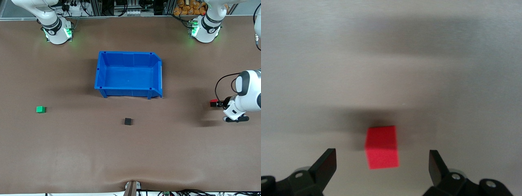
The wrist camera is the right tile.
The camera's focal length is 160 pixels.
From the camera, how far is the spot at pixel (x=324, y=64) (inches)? Roughly 6 in.
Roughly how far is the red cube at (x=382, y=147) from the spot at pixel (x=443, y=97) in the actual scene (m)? Best guess: 0.09 m.
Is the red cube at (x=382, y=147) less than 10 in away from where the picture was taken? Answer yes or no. yes
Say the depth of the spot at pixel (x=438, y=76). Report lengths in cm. Looks like 17 cm.
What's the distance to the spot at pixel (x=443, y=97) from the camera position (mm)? Roughly 178 mm from the viewpoint.
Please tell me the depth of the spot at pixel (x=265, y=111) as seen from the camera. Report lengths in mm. Somewhere near 182 mm.
